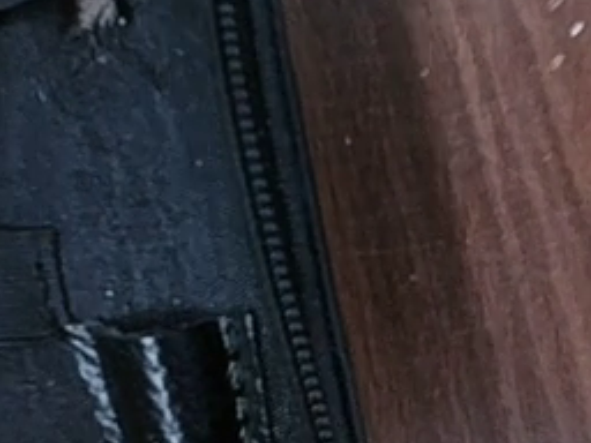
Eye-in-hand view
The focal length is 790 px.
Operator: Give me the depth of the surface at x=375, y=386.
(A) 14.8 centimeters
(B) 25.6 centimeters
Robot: A
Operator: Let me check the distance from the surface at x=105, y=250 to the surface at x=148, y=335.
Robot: 1.7 centimeters
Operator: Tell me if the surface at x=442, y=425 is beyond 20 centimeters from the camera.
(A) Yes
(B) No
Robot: B
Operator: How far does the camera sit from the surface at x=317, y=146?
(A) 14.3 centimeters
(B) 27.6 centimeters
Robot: A
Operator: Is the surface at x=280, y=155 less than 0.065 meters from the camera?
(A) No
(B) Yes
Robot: A
